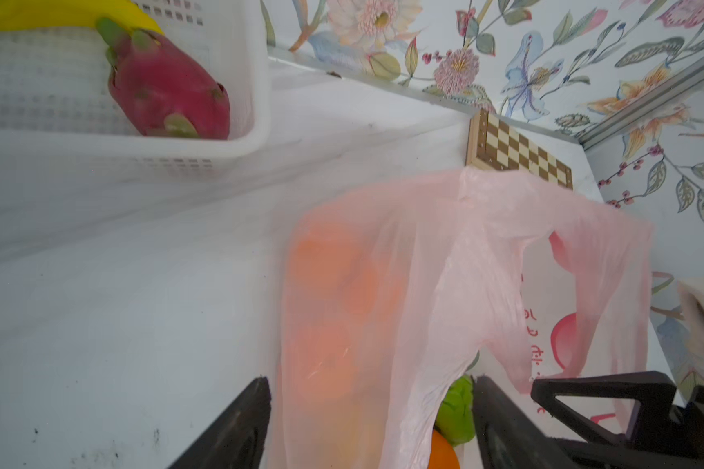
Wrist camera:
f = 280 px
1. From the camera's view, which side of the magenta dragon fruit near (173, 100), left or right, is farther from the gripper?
left
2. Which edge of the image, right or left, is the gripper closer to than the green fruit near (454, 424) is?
left
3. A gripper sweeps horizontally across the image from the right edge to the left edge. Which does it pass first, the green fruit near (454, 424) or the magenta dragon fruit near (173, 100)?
the green fruit
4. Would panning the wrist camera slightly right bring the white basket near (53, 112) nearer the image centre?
no
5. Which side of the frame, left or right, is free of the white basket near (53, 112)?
right
